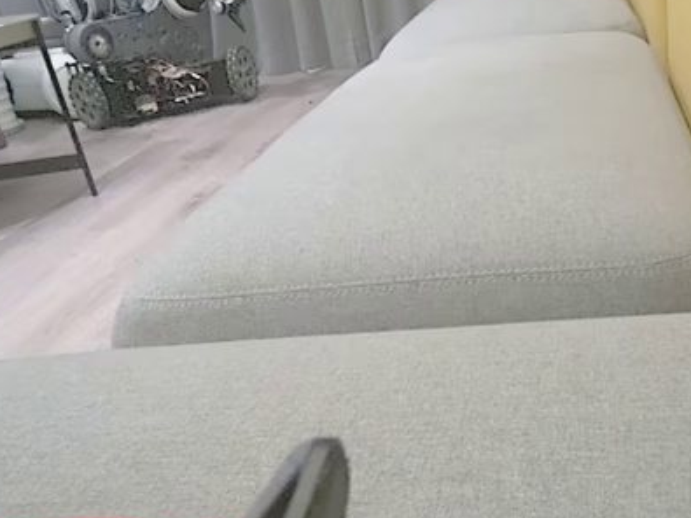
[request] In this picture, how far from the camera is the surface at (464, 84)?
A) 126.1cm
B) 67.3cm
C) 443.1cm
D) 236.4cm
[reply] A)
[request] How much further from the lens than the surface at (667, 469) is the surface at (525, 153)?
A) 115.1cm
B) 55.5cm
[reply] B)
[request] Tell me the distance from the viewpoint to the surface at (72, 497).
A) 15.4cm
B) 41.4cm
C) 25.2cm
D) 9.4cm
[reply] B)
